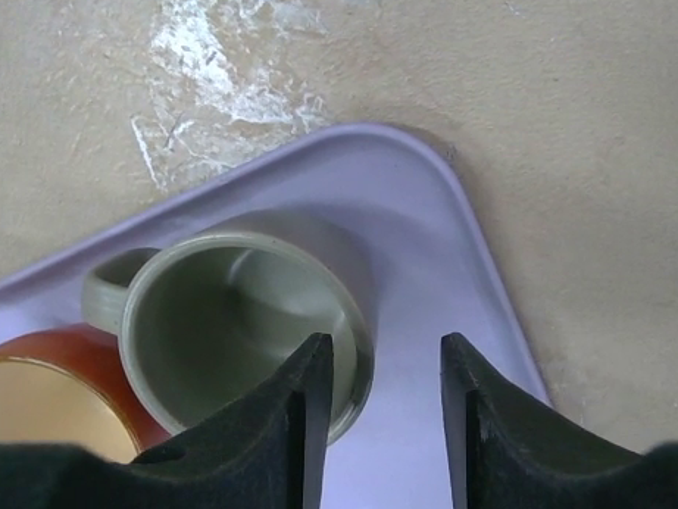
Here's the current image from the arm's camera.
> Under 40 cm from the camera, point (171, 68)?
Yes.
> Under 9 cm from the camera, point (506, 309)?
No.
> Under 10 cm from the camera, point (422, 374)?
No.
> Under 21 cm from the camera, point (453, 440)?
Yes.
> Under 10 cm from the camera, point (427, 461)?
No.
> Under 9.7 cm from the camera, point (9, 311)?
No.
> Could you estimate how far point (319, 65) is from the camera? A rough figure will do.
18 cm.
